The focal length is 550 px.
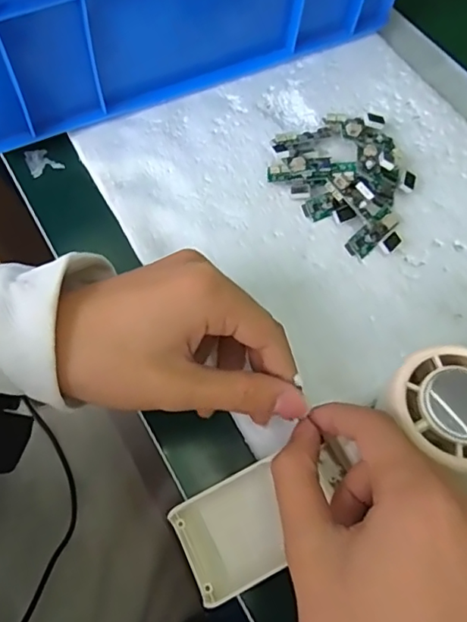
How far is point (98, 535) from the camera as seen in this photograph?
41.1 cm

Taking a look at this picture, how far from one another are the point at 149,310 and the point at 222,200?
0.429ft

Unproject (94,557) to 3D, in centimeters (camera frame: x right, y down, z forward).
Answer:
(-10.0, 16.9, 40.4)

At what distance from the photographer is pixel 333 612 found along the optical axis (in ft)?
0.701

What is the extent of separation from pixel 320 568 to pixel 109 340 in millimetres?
120

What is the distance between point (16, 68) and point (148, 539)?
0.336 meters

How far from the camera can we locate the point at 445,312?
13.13 inches

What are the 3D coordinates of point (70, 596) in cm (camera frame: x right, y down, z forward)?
(-11.2, 18.8, 38.8)

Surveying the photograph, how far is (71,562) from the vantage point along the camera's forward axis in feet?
1.308

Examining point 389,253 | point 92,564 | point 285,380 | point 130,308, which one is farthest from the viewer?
point 92,564

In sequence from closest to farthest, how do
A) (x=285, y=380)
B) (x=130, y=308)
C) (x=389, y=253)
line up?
(x=130, y=308) < (x=285, y=380) < (x=389, y=253)

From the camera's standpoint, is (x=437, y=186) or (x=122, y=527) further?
(x=122, y=527)

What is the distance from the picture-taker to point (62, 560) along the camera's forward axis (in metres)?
0.397

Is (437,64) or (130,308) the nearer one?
(130,308)

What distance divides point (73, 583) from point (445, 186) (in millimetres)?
364

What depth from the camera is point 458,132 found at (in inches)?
15.04

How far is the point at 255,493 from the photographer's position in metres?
0.295

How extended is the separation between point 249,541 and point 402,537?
10.7 centimetres

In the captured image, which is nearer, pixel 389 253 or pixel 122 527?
pixel 389 253

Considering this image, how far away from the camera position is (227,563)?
0.948 ft

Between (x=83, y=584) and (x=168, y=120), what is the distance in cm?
32.4

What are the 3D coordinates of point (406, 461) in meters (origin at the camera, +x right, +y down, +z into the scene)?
(0.061, 0.052, 0.217)

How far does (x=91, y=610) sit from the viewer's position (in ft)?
1.269
